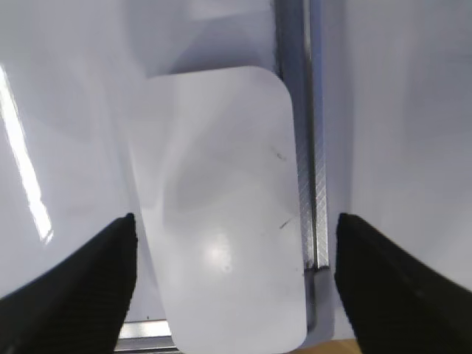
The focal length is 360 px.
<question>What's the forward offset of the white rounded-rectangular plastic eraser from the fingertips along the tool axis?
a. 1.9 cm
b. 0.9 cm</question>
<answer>a. 1.9 cm</answer>
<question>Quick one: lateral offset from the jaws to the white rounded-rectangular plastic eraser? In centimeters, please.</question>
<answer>0.3 cm left</answer>
